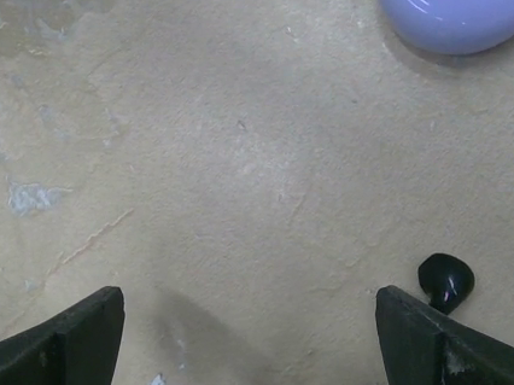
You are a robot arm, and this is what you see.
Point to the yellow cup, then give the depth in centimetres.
There isn't a yellow cup in this view.
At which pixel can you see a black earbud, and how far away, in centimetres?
x=447, y=280, 14.0 cm
